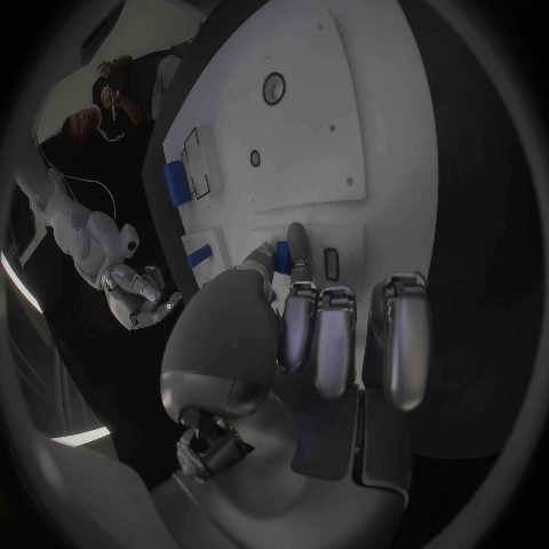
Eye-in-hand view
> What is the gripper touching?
A small blue object, it seems
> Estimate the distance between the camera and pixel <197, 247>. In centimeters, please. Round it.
~25 cm
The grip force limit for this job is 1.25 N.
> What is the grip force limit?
The grip force limit is 1.25 N.
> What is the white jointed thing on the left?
A robot arm with a hand
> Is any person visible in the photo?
Yes, there are people in the background at the upper left.
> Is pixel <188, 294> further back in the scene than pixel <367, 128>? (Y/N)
Y
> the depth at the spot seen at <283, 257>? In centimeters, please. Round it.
~13 cm
